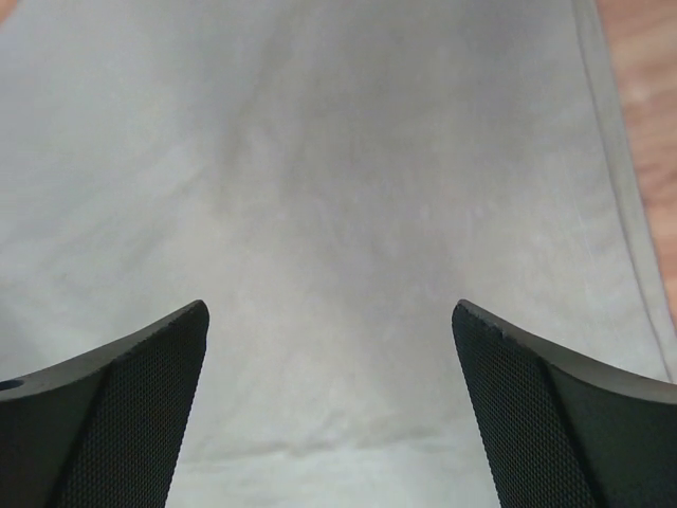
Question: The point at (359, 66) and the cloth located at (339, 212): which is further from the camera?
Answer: The cloth located at (339, 212).

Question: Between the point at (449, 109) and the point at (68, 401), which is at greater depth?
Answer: The point at (449, 109).

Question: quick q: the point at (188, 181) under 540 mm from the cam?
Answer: Yes.

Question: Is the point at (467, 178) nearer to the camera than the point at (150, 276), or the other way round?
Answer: The point at (467, 178).

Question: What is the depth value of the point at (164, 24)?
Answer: 182 mm.

